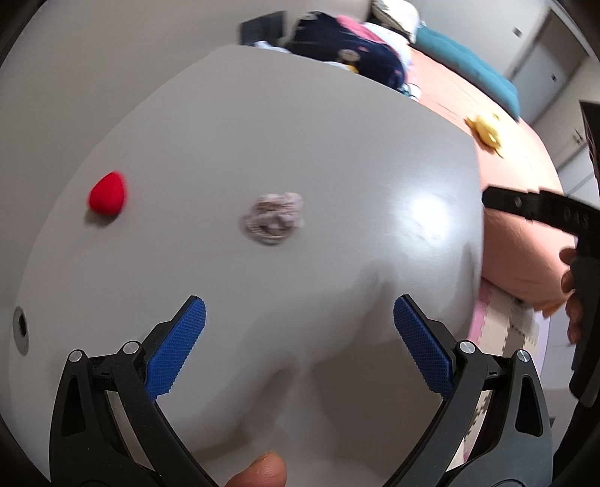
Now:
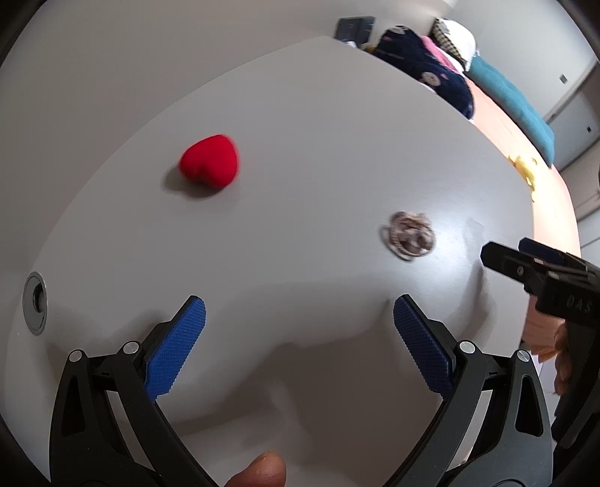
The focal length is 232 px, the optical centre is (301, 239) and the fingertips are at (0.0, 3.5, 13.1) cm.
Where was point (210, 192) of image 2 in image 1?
[110, 219]
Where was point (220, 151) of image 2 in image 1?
[111, 185]
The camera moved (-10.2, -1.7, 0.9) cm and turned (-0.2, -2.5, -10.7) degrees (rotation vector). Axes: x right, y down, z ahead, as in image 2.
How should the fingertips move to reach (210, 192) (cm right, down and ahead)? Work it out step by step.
Same point in image 1: (110, 219)
Lens distortion: too large to triangulate
Estimated depth ≈ 17.2 cm
Right of the camera ≈ -7.3 cm
Down from the camera ≈ -3.7 cm
Offset = (right, down, depth) - fingertips = (-7.3, -3.7, 17.2) - (0.0, 3.5, 13.1) = (-7.3, -7.2, 4.1) cm
Between the fingers? no
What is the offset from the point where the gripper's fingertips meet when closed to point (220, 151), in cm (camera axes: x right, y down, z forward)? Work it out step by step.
Same point in image 1: (111, 185)
Lens distortion: too large to triangulate
Estimated depth ≈ 16.2 cm
Right of the camera ≈ -6.3 cm
Down from the camera ≈ -6.8 cm
Offset = (right, down, depth) - fingertips = (-6.3, -6.8, 16.2) - (0.0, 3.5, 13.1) = (-6.3, -10.3, 3.1) cm
Between the fingers? no
